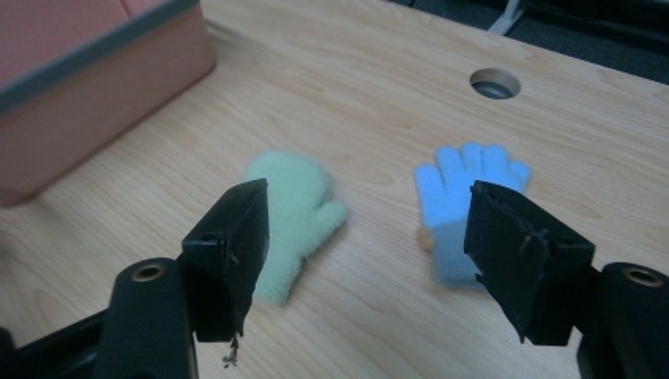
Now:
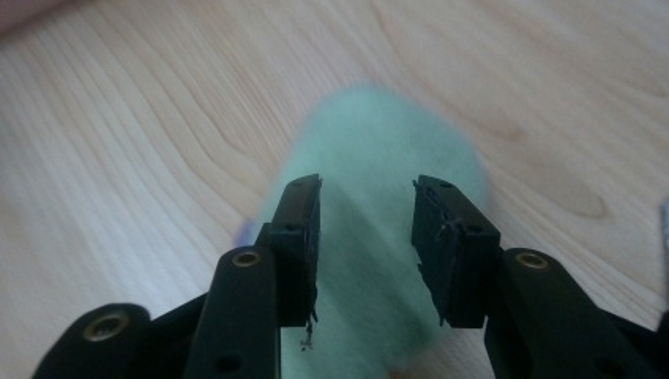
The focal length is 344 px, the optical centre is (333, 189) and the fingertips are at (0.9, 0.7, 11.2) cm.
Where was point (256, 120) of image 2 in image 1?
[220, 181]
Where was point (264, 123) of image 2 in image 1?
[224, 181]
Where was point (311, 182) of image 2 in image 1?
[252, 187]
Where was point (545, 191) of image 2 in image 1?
[364, 178]
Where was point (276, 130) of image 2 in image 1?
[231, 182]
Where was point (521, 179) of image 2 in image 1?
[353, 176]
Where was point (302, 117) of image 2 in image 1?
[242, 173]
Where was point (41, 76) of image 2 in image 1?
[94, 187]
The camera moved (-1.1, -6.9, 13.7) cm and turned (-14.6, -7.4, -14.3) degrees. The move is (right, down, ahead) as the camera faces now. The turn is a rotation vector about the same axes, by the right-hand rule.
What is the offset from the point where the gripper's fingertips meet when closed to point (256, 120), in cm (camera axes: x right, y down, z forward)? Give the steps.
Match in image 1: (220, 181)
Lens distortion: small
Without the rotation = (220, 181) rotated by (14.6, 7.4, 14.3) degrees = (280, 70)
Disparity in y = 70 − 120 = -50 px
Pixels from centre = 70 − 189 = -119 px
Depth = (focal length × move down − pixels from centre × move ahead) / disparity = (344 × (-6.9) − (-119) × 13.7) / (-50) = (-2373.6 − (-1630.3)) / (-50) = -743.3 / (-50) = 14.9 cm
Right of the camera = (x − centre x) × depth / focal length = (256 − 333) × 14.9 / 344 = -3.3 cm
Down from the camera = (y − centre y) × depth / focal length = (120 − 189) × 14.9 / 344 = -3.0 cm
From the fingertips = (right, down, depth) − fingertips = (-3.3, -3.0, 14.9) − (0.9, 0.7, 11.2) = (-4.2, -3.7, 3.7) cm
Would the fingertips close on that exact spot? no
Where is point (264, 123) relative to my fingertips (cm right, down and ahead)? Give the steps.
Match in image 1: (224, 181)
Lens distortion: small
Without the rotation = (224, 181) rotated by (14.6, 7.4, 14.3) degrees = (283, 71)
Disparity in y = 71 − 123 = -52 px
Pixels from centre = 71 − 189 = -118 px
Depth = (focal length × move down − pixels from centre × move ahead) / disparity = (344 × (-6.9) − (-118) × 13.7) / (-52) = (-2373.6 − (-1616.6)) / (-52) = -757 / (-52) = 14.6 cm
Right of the camera = (x − centre x) × depth / focal length = (264 − 333) × 14.6 / 344 = -2.9 cm
Down from the camera = (y − centre y) × depth / focal length = (123 − 189) × 14.6 / 344 = -2.8 cm
From the fingertips = (right, down, depth) − fingertips = (-2.9, -2.8, 14.6) − (0.9, 0.7, 11.2) = (-3.8, -3.5, 3.4) cm
Would the fingertips close on that exact spot? no
